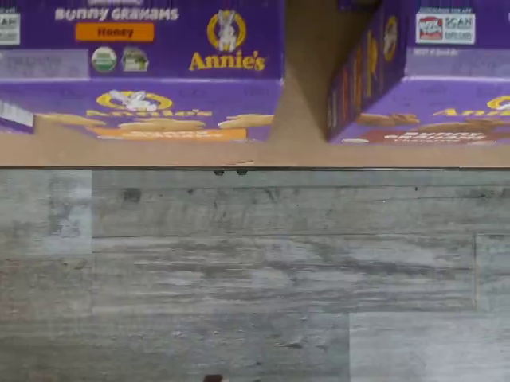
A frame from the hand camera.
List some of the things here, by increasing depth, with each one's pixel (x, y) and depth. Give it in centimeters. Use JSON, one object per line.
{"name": "purple cracker box", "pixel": [208, 70], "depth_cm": 20.0}
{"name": "purple cracker box", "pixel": [423, 72], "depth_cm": 20.2}

